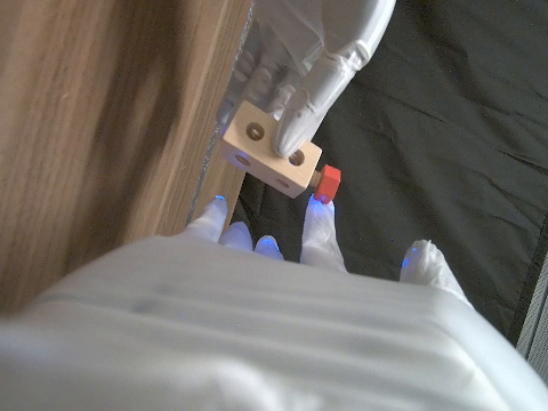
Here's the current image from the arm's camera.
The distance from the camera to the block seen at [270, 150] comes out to 14.3 centimeters.
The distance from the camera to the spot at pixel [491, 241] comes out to 61.4 centimeters.
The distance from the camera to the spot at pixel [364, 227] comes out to 63.3 centimeters.
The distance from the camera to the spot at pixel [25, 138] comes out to 15.4 centimeters.
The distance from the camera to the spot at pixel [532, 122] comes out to 61.0 centimeters.
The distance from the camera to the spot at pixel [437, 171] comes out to 62.3 centimeters.
